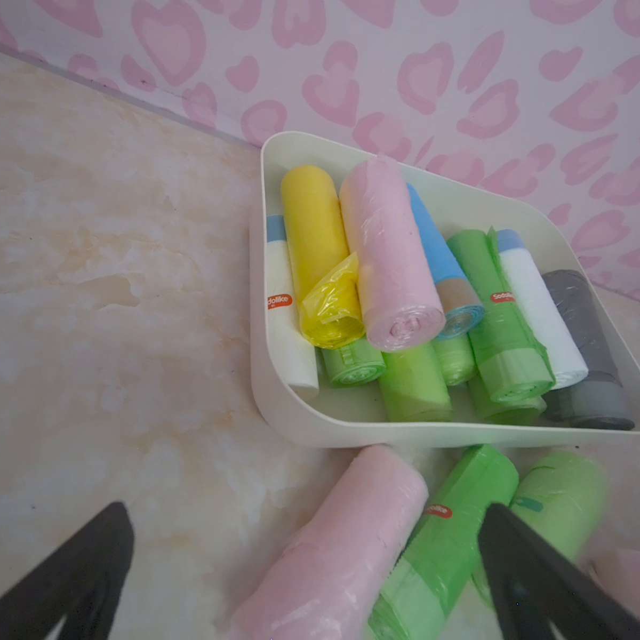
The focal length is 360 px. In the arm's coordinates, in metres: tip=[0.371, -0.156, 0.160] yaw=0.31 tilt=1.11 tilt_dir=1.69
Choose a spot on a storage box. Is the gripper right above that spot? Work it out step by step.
Storage box: at (314, 428)
Going straight down, the gripper lands at: (211, 555)
Error right in the picture ≈ 0.043 m
Error up in the picture ≈ 0.060 m
Picture right, in the arm's axes = (cos(yaw), sin(yaw)) = (cos(0.31), sin(0.31)) = (0.952, 0.305)
Picture up, in the arm's axes = (-sin(yaw), cos(yaw)) = (-0.305, 0.952)
Move = error right × picture right + error up × picture up = 0.043 × (0.952, 0.305) + 0.060 × (-0.305, 0.952) = (0.023, 0.070) m
Goal = tip + move = (0.371, -0.156) + (0.023, 0.070) = (0.394, -0.086) m
Distance to move = √(0.023² + 0.070²) = 0.074 m
Lined up (within 0.02 m)? 0.074 ≥ 0.02, so no
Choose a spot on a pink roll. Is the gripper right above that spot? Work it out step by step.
Pink roll: at (403, 314)
Going straight down, the gripper lands at: (211, 555)
Error right in the picture ≈ 0.076 m
Error up in the picture ≈ 0.108 m
Picture right, in the arm's axes = (cos(yaw), sin(yaw)) = (cos(0.31), sin(0.31)) = (0.952, 0.305)
Picture up, in the arm's axes = (-sin(yaw), cos(yaw)) = (-0.305, 0.952)
Move = error right × picture right + error up × picture up = 0.076 × (0.952, 0.305) + 0.108 × (-0.305, 0.952) = (0.039, 0.126) m
Goal = tip + move = (0.371, -0.156) + (0.039, 0.126) = (0.410, -0.030) m
Distance to move = √(0.039² + 0.126²) = 0.132 m
Lined up (within 0.02 m)? 0.132 ≥ 0.02, so no
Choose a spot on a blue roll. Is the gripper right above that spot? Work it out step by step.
Blue roll: at (463, 308)
Going straight down, the gripper lands at: (211, 555)
Error right in the picture ≈ 0.153 m
Error up in the picture ≈ 0.149 m
Picture right, in the arm's axes = (cos(yaw), sin(yaw)) = (cos(0.31), sin(0.31)) = (0.952, 0.305)
Picture up, in the arm's axes = (-sin(yaw), cos(yaw)) = (-0.305, 0.952)
Move = error right × picture right + error up × picture up = 0.153 × (0.952, 0.305) + 0.149 × (-0.305, 0.952) = (0.100, 0.189) m
Goal = tip + move = (0.371, -0.156) + (0.100, 0.189) = (0.471, 0.033) m
Distance to move = √(0.100² + 0.189²) = 0.214 m
Lined up (within 0.02 m)? 0.214 ≥ 0.02, so no
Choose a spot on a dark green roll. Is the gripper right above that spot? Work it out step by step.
Dark green roll: at (510, 354)
Going straight down, the gripper lands at: (211, 555)
Error right in the picture ≈ 0.196 m
Error up in the picture ≈ 0.123 m
Picture right, in the arm's axes = (cos(yaw), sin(yaw)) = (cos(0.31), sin(0.31)) = (0.952, 0.305)
Picture up, in the arm's axes = (-sin(yaw), cos(yaw)) = (-0.305, 0.952)
Move = error right × picture right + error up × picture up = 0.196 × (0.952, 0.305) + 0.123 × (-0.305, 0.952) = (0.149, 0.177) m
Goal = tip + move = (0.371, -0.156) + (0.149, 0.177) = (0.520, 0.021) m
Distance to move = √(0.149² + 0.177²) = 0.231 m
Lined up (within 0.02 m)? 0.231 ≥ 0.02, so no
